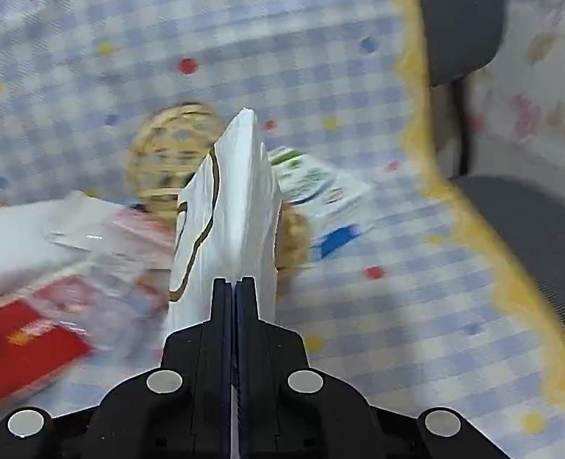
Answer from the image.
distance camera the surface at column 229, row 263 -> 133 millimetres
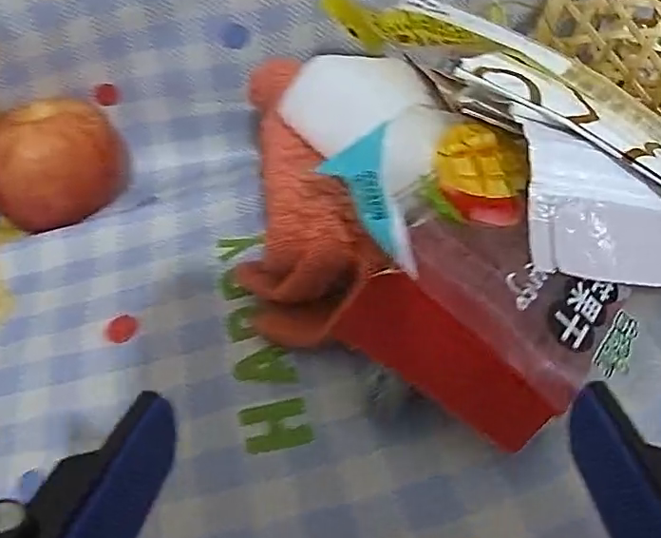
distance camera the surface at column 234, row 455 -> 186 millimetres
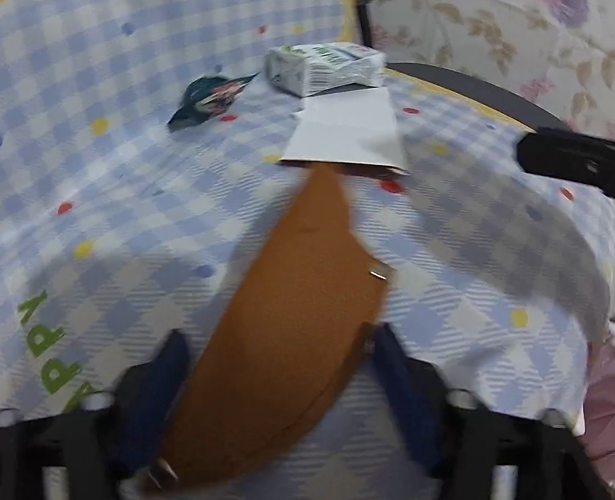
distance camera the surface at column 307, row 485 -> 89 millimetres
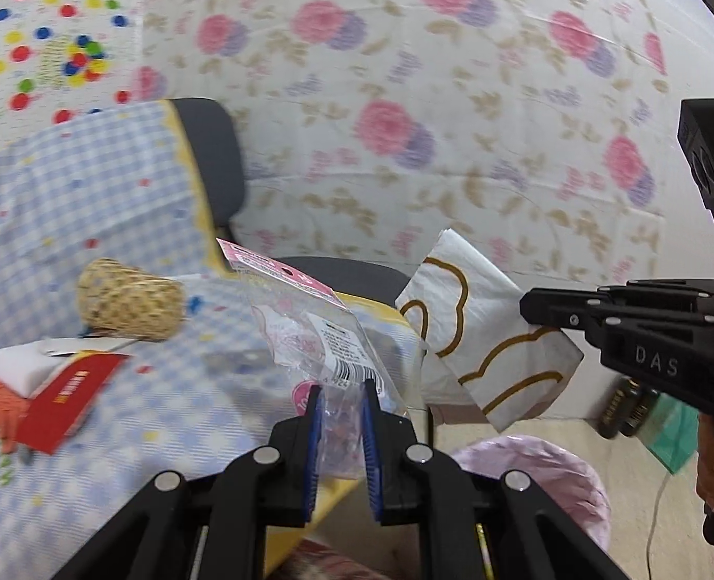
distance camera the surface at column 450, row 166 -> 551 millimetres
